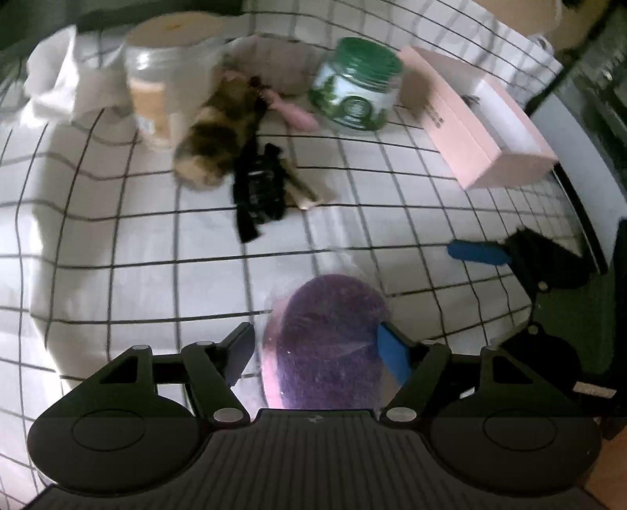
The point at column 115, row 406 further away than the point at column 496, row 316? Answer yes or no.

No

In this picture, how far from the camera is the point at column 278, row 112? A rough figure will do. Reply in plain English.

I'd estimate 240 millimeters.

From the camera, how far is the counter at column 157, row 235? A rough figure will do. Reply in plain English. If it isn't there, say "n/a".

Close to 185 millimeters.

